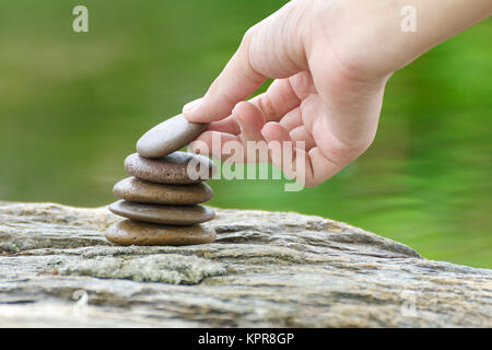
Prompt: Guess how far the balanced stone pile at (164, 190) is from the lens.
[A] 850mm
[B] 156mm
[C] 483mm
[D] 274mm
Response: [C]

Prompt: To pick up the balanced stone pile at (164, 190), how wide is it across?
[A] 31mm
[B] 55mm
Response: [B]

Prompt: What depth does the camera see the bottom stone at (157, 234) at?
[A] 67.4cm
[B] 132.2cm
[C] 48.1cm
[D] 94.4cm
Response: [C]

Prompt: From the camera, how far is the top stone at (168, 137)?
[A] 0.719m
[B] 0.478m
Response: [B]

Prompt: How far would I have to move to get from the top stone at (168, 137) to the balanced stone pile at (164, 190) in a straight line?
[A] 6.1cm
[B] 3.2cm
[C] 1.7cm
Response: [B]

